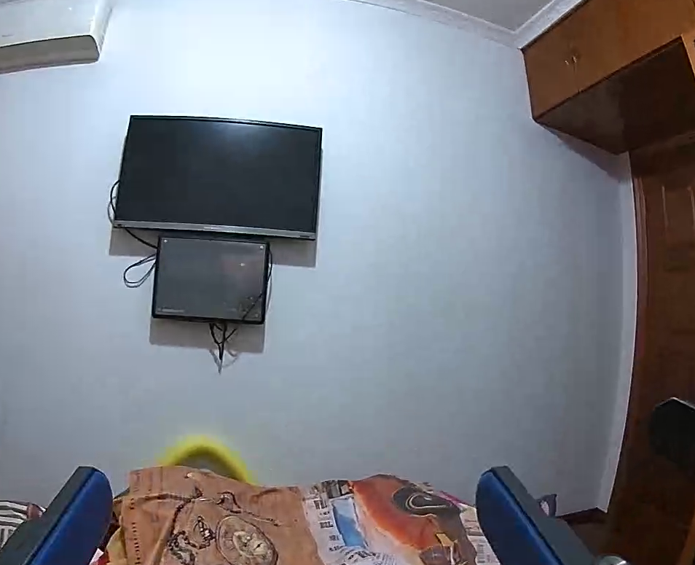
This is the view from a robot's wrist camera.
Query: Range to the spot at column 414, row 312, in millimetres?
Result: 1776 mm.
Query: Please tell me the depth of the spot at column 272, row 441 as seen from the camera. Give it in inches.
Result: 62.5 in.
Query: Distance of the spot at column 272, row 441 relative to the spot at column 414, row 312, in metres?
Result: 0.747 m.
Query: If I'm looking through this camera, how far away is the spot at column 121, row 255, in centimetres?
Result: 149.0 cm.
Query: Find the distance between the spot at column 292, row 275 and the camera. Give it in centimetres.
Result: 165.7 cm.
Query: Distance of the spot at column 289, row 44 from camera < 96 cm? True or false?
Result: False.
